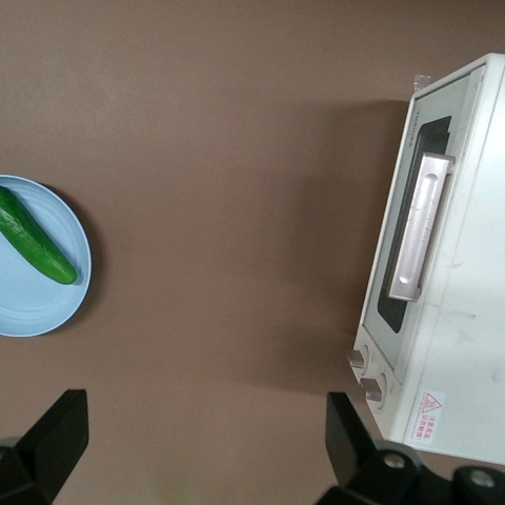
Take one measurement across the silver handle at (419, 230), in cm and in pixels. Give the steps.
True size ≈ 13.2 cm
Opposite edges: (402, 299), (438, 155)
Size in the image = √((438 - 402)² + (299 - 155)²) = 148 px
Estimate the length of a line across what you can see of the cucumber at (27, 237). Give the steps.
True size ≈ 4.1 cm
Opposite edges: (15, 248), (40, 227)
Size in the image = √((40 - 15)² + (248 - 227)²) = 33 px
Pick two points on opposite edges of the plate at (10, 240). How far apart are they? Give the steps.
True size ≈ 22.9 cm
Opposite edges: (10, 176), (10, 336)
Size in the image = 336 - 176 = 160 px
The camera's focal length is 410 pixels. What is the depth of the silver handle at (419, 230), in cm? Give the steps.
Depth = focal length · true size / size in the image = 410 · 13.2 / 148 = 36.6 cm
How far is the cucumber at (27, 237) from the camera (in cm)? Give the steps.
Depth = focal length · true size / size in the image = 410 · 4.1 / 33 = 50.9 cm
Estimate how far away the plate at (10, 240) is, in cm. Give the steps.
Depth = focal length · true size / size in the image = 410 · 22.9 / 160 = 58.7 cm
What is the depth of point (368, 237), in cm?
56.0
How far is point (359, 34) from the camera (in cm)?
51.5
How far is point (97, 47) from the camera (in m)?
0.529
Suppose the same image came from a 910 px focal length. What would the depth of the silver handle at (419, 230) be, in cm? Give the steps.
Depth = focal length · true size / size in the image = 910 · 13.2 / 148 = 81.2 cm
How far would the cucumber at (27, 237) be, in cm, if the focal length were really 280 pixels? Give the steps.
Depth = focal length · true size / size in the image = 280 · 4.1 / 33 = 34.8 cm
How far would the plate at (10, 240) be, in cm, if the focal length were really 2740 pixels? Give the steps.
Depth = focal length · true size / size in the image = 2740 · 22.9 / 160 = 392.2 cm
